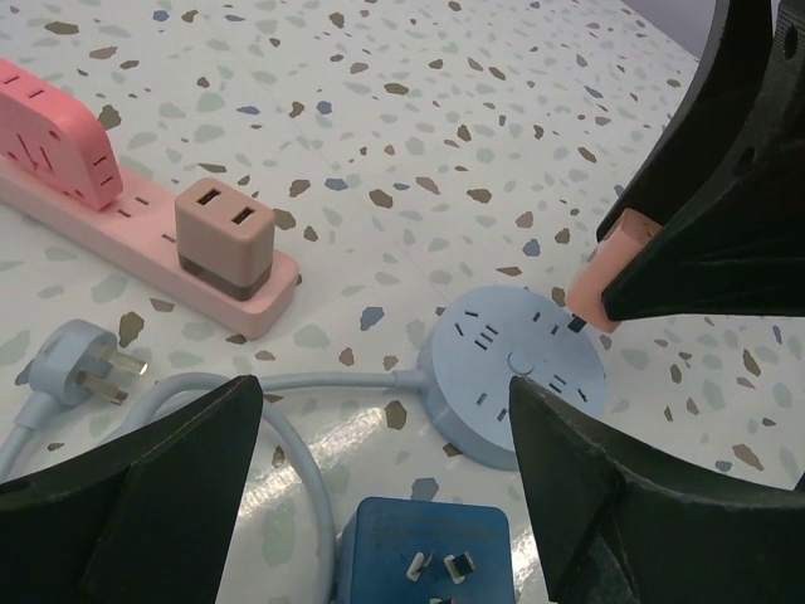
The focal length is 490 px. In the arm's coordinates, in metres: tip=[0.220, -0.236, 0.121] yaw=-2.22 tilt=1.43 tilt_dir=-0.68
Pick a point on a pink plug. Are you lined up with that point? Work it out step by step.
Pink plug: at (52, 135)
Spot straight below the gripper: (345, 480)
Error right in the picture ≈ -0.146 m
Error up in the picture ≈ 0.119 m
Picture right, in the arm's axes = (cos(yaw), sin(yaw)) = (cos(-2.22), sin(-2.22)) = (-0.605, -0.797)
Picture up, in the arm's axes = (-sin(yaw), cos(yaw)) = (0.797, -0.605)
Move = error right × picture right + error up × picture up = -0.146 × (-0.605, -0.797) + 0.119 × (0.797, -0.605) = (0.183, 0.044) m
Target = tip + move = (0.220, -0.236) + (0.183, 0.044) = (0.403, -0.192) m
Distance to move = √(0.183² + 0.044²) = 0.188 m
Lined up (within 0.02 m)? 0.188 ≥ 0.02, so no
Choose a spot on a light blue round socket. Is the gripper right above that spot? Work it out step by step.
Light blue round socket: at (501, 332)
Spot straight below the gripper: (345, 480)
Error right in the picture ≈ 0.078 m
Error up in the picture ≈ 0.076 m
Picture right, in the arm's axes = (cos(yaw), sin(yaw)) = (cos(-2.22), sin(-2.22)) = (-0.605, -0.797)
Picture up, in the arm's axes = (-sin(yaw), cos(yaw)) = (0.797, -0.605)
Move = error right × picture right + error up × picture up = 0.078 × (-0.605, -0.797) + 0.076 × (0.797, -0.605) = (0.013, -0.108) m
Target = tip + move = (0.220, -0.236) + (0.013, -0.108) = (0.233, -0.344) m
Distance to move = √(0.013² + (-0.108)²) = 0.109 m
Lined up (within 0.02 m)? 0.109 ≥ 0.02, so no
